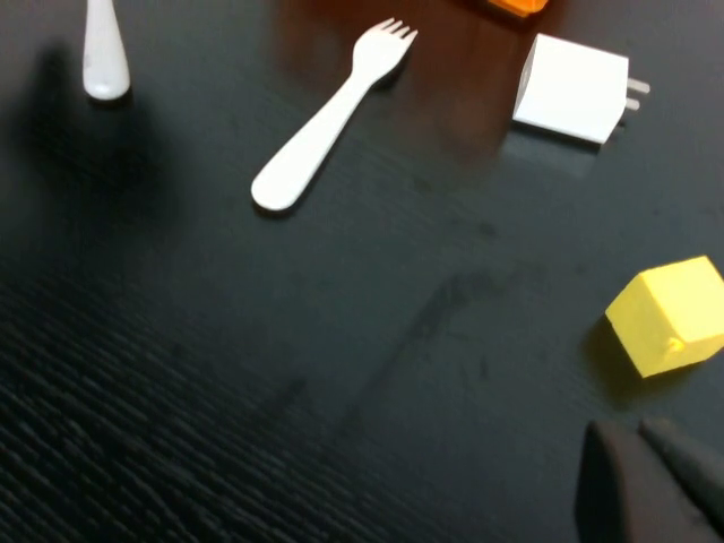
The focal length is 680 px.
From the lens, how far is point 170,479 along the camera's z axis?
262mm

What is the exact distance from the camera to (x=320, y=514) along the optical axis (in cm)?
26.3

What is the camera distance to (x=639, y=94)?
41.5 centimetres

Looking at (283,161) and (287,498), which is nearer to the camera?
(287,498)

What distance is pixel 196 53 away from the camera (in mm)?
380

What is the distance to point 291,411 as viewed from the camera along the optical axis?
28.2 centimetres

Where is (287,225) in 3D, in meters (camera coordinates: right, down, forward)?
(-0.035, -0.029, 0.330)

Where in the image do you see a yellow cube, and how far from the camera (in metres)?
(668, 315), 0.289 metres

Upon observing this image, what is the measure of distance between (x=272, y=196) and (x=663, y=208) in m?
0.208

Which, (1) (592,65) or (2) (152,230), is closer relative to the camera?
(2) (152,230)

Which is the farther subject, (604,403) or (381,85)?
(381,85)

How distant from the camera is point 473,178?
1.190 ft

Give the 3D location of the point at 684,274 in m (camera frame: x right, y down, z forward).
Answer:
(0.141, -0.005, 0.300)

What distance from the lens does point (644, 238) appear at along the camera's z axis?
35.7 cm

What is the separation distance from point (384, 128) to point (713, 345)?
0.193 m

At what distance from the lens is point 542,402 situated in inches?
11.82

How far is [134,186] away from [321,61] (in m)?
0.133

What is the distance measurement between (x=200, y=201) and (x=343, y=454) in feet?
0.457
